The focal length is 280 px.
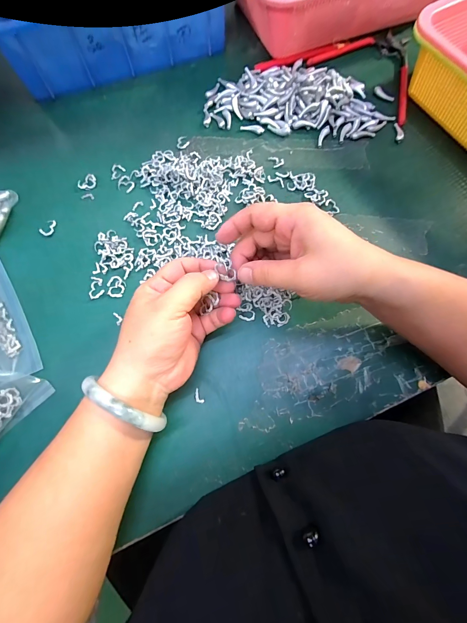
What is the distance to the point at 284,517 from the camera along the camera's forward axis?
0.547ft

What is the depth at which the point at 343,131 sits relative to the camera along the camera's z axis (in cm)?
35.1

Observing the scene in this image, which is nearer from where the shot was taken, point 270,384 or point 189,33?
point 270,384

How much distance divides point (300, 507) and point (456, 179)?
38.2 cm

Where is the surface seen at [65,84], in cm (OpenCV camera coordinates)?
(-21.6, -29.2, 36.7)

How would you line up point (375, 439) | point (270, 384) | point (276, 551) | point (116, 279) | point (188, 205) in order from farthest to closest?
point (188, 205), point (116, 279), point (270, 384), point (375, 439), point (276, 551)

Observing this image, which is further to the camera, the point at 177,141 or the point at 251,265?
the point at 177,141

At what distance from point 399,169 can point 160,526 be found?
1.432 feet

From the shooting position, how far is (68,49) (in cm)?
34.0

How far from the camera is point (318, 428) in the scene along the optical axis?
250 millimetres

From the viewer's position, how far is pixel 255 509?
178 millimetres

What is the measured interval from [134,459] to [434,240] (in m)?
0.358

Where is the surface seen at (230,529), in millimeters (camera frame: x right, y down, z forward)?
(-2, 132, 173)

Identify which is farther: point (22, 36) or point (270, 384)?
point (22, 36)

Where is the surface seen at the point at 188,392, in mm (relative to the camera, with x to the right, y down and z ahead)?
(-40, 73, 257)

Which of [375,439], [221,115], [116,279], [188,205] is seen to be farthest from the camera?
[221,115]

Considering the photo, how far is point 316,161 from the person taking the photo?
13.48 inches

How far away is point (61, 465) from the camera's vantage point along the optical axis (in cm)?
18.1

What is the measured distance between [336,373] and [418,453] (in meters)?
0.089

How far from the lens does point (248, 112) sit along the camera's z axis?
35.8 centimetres

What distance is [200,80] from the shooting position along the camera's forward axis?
0.384m

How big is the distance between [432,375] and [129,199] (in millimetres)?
365

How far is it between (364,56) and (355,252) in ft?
1.277
